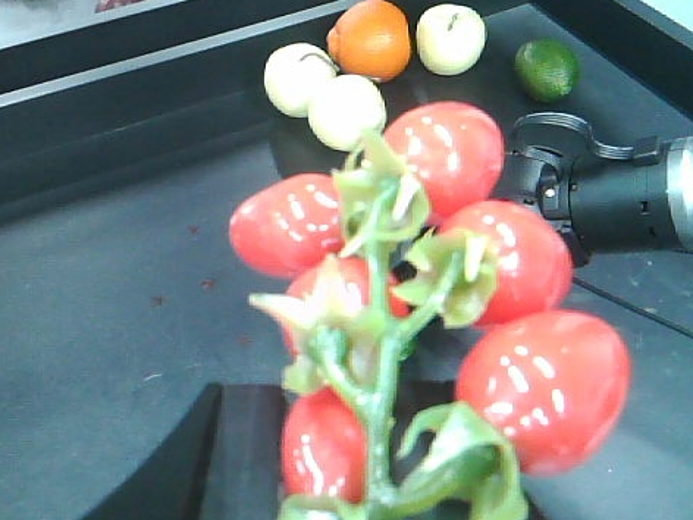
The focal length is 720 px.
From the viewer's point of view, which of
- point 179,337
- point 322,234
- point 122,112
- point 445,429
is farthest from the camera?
point 122,112

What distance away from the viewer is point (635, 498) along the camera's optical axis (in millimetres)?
523

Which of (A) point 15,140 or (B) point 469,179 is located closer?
(B) point 469,179

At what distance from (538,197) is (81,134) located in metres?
0.558

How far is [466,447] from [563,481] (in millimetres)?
481

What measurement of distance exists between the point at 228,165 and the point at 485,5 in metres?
0.426

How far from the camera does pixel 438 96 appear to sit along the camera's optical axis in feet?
2.807

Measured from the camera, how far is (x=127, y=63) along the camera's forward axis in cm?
81.5

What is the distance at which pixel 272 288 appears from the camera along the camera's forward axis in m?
0.662

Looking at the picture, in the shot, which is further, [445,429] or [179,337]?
[179,337]

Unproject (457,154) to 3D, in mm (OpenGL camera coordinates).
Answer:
(22, 21, -143)

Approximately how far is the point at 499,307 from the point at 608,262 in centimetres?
57.5

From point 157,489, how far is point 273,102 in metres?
0.769

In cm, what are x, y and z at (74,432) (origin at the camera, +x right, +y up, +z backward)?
(-21.8, -13.8, -58.2)

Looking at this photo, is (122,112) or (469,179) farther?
(122,112)

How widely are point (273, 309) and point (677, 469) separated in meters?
0.516

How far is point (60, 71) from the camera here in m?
0.878

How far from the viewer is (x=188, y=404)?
0.592m

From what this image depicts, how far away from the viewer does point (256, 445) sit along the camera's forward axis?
0.324 feet

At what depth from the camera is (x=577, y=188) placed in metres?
0.500

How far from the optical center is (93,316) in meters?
0.660

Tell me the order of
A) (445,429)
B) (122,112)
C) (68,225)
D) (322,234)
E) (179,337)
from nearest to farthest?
(445,429) → (322,234) → (179,337) → (68,225) → (122,112)

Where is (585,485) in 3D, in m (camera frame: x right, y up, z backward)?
(0.171, -0.161, -0.530)
